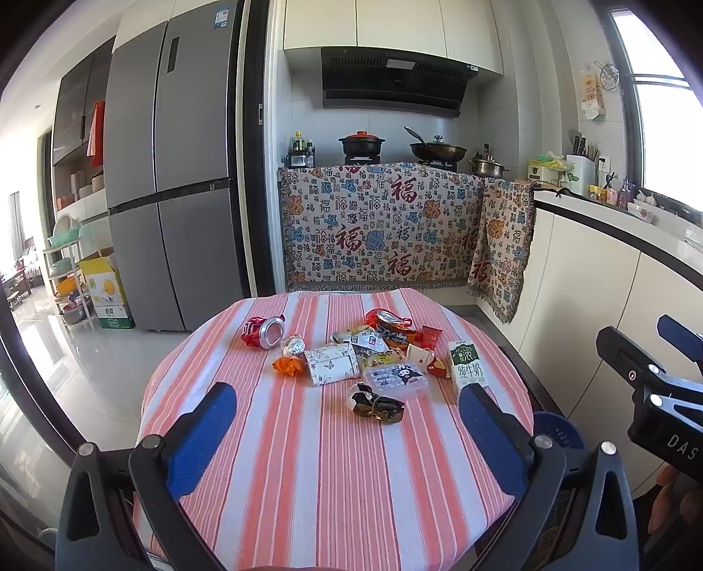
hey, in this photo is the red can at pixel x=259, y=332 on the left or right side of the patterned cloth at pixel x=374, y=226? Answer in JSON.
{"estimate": "left"}
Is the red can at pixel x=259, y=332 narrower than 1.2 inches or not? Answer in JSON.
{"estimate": false}
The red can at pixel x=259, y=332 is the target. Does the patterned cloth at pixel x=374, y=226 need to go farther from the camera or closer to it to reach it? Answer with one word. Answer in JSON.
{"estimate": "closer"}
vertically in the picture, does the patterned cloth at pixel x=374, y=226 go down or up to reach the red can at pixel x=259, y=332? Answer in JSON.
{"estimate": "down"}
